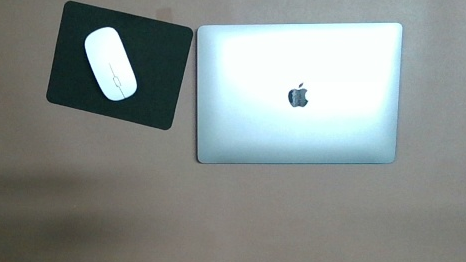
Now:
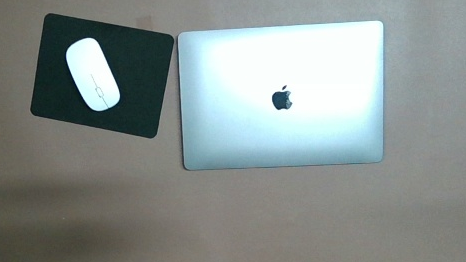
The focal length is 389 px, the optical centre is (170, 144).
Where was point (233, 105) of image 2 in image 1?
[249, 100]
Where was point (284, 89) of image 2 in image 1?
[300, 87]
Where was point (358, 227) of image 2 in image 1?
[366, 226]
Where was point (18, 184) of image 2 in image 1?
[31, 170]
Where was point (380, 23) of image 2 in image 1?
[399, 25]
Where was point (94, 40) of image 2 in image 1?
[113, 30]
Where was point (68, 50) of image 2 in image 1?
[87, 38]
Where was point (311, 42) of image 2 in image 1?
[330, 41]
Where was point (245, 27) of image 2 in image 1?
[264, 23]
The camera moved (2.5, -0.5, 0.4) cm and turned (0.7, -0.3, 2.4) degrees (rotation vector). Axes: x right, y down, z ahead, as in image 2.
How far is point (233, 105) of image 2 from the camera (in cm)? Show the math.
Same point in image 1: (249, 100)
Lens distortion: small
With the camera's turn undone = (249, 100) rotated by (-0.7, 0.3, -2.4) degrees = (249, 101)
Shift in x = 249 - 233 = 16 px
Pixels from centre = 249 - 170 = 79 px
Depth = (focal length · move right - pixels from centre · move ahead) / shift = (389 · 2.5 - 79 · 0.4) / 16 = (972.5 - 31.6) / 16 = 940.9 / 16 = 58.8 cm
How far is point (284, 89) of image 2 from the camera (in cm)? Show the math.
Same point in image 1: (300, 87)
Lens distortion: small
With the camera's turn undone = (300, 87) rotated by (-0.7, 0.3, -2.4) degrees = (300, 86)
Shift in x = 300 - 284 = 16 px
Pixels from centre = 300 - 170 = 130 px
Depth = (focal length · move right - pixels from centre · move ahead) / shift = (389 · 2.5 - 130 · 0.4) / 16 = (972.5 - 52) / 16 = 920.5 / 16 = 57.5 cm
